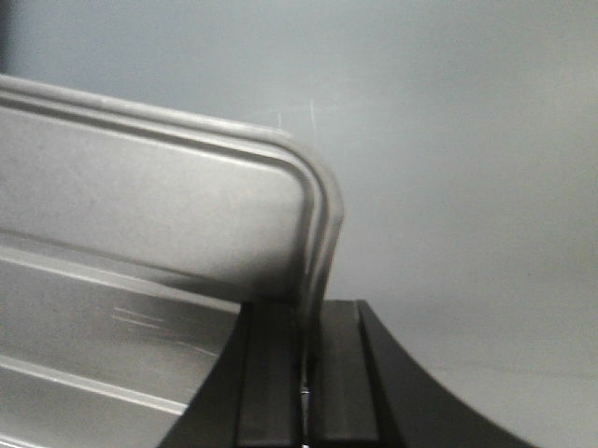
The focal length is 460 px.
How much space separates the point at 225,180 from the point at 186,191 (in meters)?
0.011

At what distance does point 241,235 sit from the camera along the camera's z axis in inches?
4.66

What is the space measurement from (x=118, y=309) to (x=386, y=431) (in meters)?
0.087

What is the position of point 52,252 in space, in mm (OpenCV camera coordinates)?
(-69, 12, 130)

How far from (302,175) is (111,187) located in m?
0.050

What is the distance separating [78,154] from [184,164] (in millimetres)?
28

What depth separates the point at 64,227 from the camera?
0.414 ft

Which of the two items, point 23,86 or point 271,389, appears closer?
point 271,389

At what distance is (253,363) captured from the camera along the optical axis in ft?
0.288

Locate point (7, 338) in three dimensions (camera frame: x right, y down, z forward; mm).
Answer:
(-91, 41, 146)

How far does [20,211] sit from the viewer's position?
0.127 m

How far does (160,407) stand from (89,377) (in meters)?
0.024

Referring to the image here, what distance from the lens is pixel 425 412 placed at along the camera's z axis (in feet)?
0.232

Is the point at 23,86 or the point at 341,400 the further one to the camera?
the point at 23,86

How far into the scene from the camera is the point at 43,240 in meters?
0.129

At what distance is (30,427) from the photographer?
6.23 inches

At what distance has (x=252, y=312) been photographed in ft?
0.352

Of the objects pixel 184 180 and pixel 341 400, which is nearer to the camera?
pixel 341 400

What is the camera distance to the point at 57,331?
14.0cm

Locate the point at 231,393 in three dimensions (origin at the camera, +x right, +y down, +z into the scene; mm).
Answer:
(-11, 31, 79)

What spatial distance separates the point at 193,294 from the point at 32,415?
0.083m
